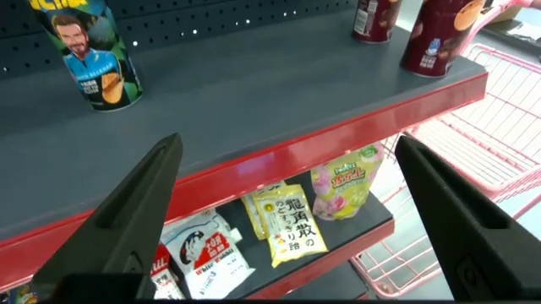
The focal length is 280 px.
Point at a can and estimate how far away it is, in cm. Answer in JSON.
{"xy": [76, 20], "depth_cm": 26.2}
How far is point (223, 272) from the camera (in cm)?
57.1
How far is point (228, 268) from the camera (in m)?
0.576
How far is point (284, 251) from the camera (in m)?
0.606
